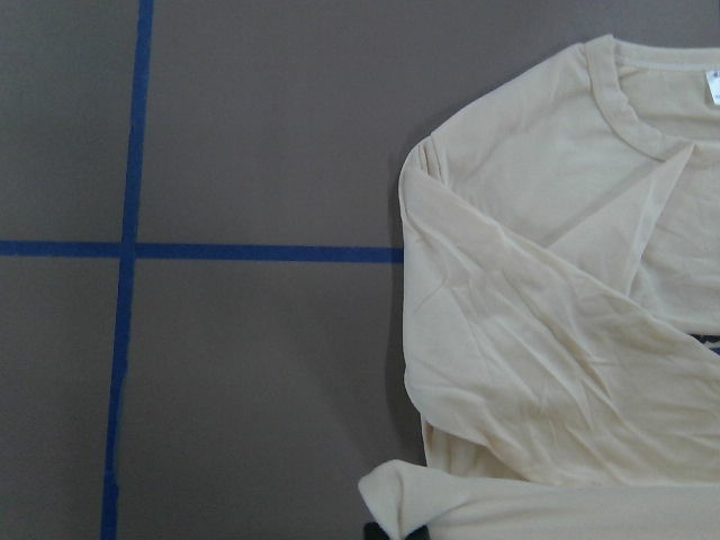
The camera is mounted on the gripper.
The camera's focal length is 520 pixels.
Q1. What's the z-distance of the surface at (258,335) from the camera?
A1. 33.0 cm

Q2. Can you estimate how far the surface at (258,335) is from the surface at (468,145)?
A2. 18.3 cm

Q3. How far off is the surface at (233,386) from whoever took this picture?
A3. 32.7 cm

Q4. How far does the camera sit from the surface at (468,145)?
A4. 34.3 cm

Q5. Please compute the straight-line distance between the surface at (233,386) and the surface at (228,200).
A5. 11.9 cm

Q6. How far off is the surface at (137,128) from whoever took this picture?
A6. 34.5 cm

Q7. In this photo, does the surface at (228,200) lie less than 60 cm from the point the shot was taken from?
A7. yes

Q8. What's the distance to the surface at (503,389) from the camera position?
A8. 32.5 cm

